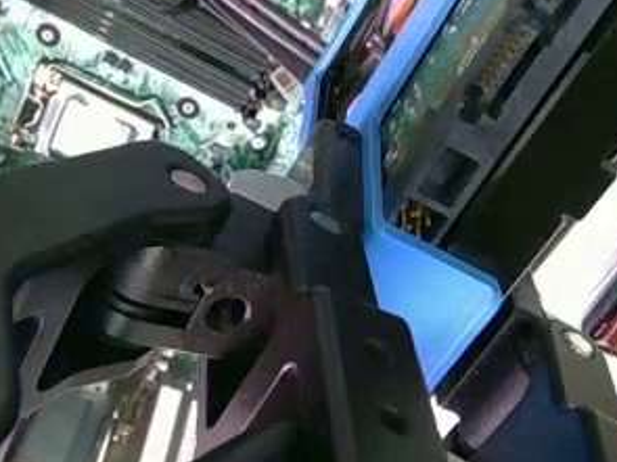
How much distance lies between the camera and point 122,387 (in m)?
0.481

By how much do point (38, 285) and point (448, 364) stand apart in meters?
0.071

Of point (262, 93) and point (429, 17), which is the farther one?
point (262, 93)

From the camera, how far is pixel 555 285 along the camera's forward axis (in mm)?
486

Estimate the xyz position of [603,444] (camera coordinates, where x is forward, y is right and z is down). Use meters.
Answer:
(0.095, 0.035, 0.025)

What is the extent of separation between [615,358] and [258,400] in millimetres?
460

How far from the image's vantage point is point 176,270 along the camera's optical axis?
0.106 metres

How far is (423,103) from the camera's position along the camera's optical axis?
0.139 metres

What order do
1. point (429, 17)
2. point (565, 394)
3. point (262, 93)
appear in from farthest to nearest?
point (262, 93), point (429, 17), point (565, 394)

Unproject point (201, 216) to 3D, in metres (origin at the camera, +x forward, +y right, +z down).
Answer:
(0.106, -0.013, -0.002)

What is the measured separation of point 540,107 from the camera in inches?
4.84

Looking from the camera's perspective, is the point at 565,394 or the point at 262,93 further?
the point at 262,93

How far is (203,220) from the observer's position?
0.106m

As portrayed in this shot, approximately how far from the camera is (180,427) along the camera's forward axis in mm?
478

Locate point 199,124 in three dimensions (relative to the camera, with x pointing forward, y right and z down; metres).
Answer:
(0.426, -0.055, -0.054)

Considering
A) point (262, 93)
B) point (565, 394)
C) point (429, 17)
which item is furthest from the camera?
point (262, 93)

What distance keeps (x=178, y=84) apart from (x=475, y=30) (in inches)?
11.97

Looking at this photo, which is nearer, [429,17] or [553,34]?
[553,34]

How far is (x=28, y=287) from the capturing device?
89mm

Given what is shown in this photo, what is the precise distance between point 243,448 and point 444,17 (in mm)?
92

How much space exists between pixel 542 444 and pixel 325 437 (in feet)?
0.139

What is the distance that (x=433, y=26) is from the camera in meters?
0.146
